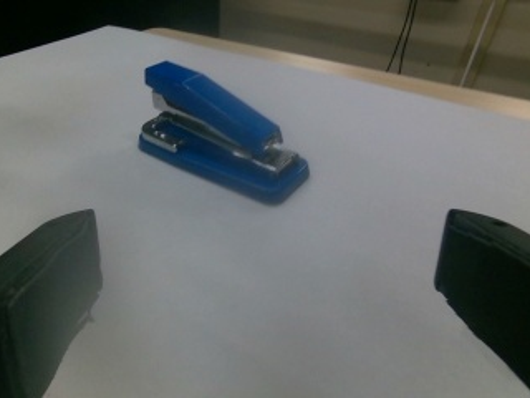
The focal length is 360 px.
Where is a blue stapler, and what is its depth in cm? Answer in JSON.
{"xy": [209, 135], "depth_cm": 25.3}
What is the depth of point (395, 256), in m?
0.193
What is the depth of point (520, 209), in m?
0.219
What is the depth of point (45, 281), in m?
0.067
